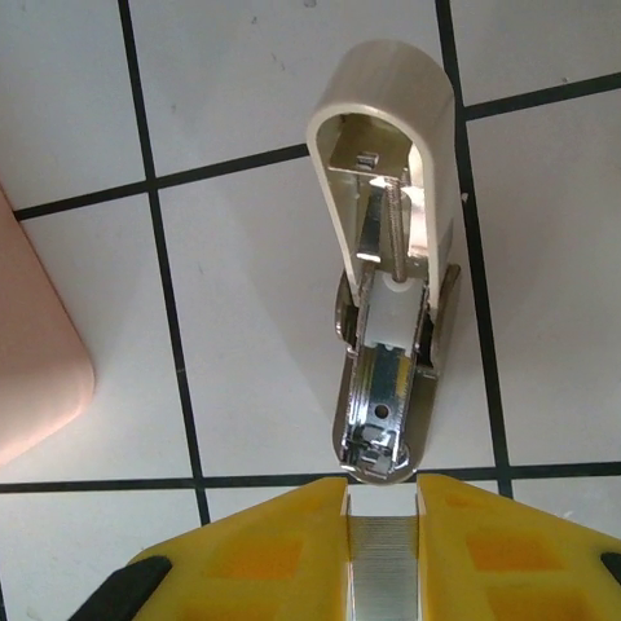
The lateral offset of the pink-lidded stapler near x=25, y=369 from the gripper fingertips is 4.1 inches to the left.
The approach depth from the fingertips to the pink-lidded stapler near x=25, y=369 is about 2.2 inches.
